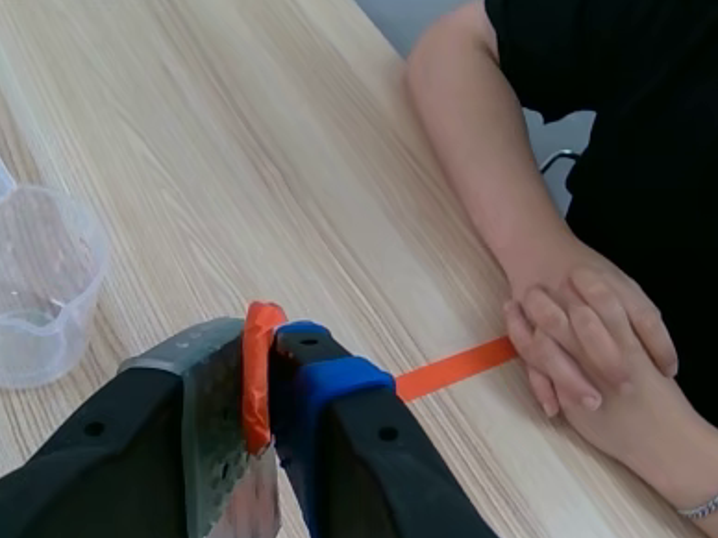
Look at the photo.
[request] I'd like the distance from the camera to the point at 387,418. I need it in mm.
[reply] ~93 millimeters.
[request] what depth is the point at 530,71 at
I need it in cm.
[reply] ~65.3 centimeters.
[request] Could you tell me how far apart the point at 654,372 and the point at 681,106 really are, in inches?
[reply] ~8.5 inches.
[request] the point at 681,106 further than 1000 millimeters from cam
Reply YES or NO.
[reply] NO.
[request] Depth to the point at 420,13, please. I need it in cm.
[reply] ~94.1 centimeters.
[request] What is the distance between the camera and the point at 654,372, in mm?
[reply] ~496 millimeters.
